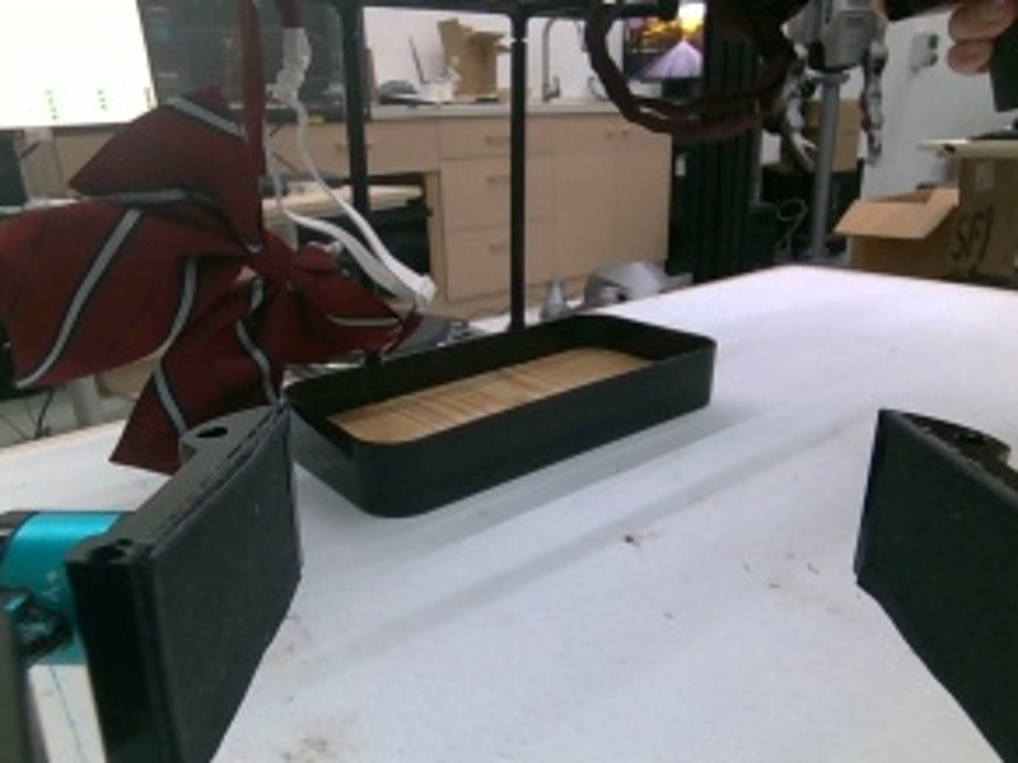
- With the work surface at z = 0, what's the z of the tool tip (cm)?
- 9.1 cm
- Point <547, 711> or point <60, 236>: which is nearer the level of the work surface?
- point <547, 711>
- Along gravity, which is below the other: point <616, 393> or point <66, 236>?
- point <616, 393>
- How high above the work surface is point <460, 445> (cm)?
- 2.3 cm
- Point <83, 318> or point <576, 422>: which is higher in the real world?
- point <83, 318>
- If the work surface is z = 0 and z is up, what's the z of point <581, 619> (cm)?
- 0.0 cm
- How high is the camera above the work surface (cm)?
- 14.0 cm
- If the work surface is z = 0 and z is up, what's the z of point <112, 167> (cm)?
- 12.9 cm
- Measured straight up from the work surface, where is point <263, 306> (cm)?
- 7.4 cm
